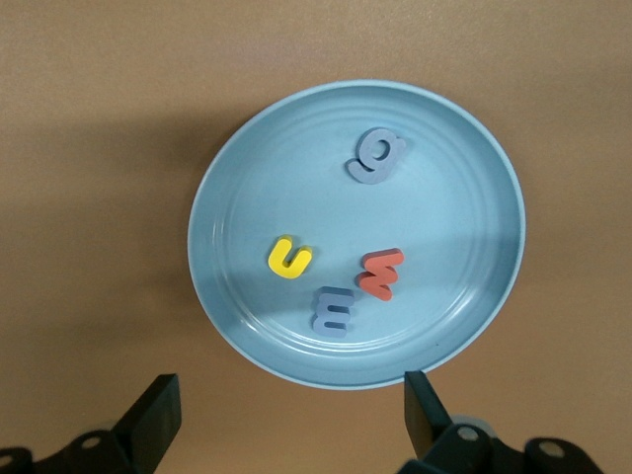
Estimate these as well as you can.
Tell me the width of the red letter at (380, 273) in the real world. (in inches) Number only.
0.9
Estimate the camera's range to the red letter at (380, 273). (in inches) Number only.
9.6
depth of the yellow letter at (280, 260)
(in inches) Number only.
9.4
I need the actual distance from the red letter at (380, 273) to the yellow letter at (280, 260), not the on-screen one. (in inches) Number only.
2.5
